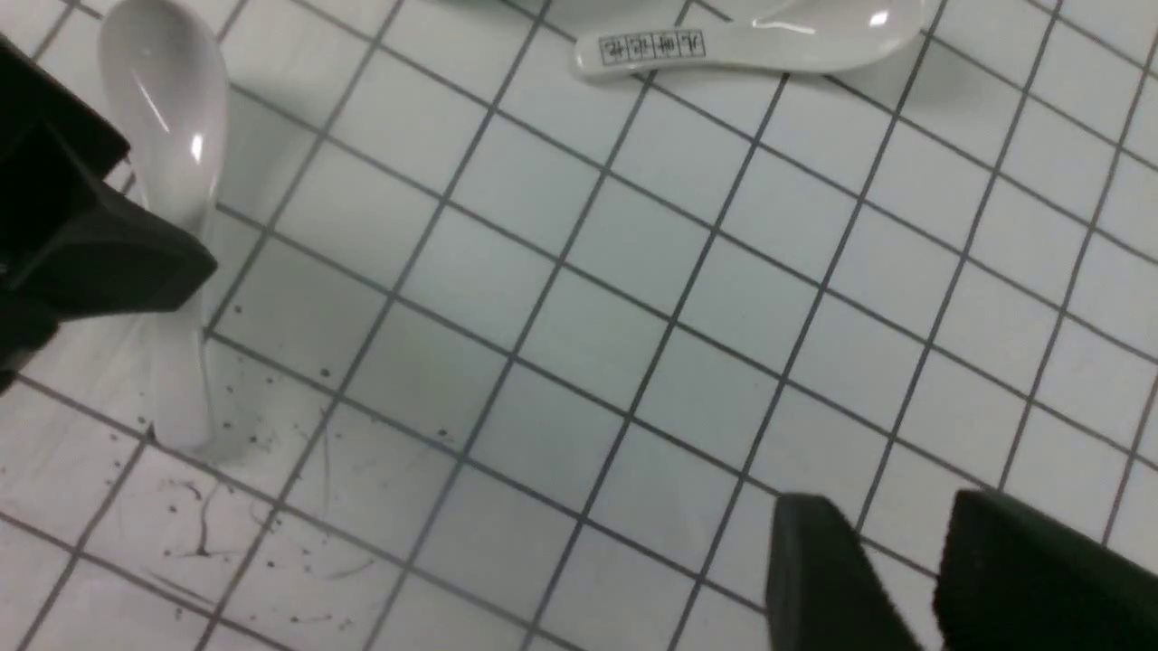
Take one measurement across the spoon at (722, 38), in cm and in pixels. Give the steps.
Real span ≈ 12.9 cm
Edges: (576, 42), (915, 34)
Span in pixels = sqrt((915 - 576)^2 + (42 - 34)^2) = 339 px
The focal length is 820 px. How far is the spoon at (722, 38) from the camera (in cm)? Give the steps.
Distance from the camera = focal length * real span / span in pixels = 820 * 12.9 / 339 = 31.2 cm
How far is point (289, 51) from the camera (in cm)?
29.9
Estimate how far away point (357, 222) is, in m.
0.295
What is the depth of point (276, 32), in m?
0.299
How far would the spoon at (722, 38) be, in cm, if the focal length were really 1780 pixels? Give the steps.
Distance from the camera = focal length * real span / span in pixels = 1780 * 12.9 / 339 = 67.7 cm
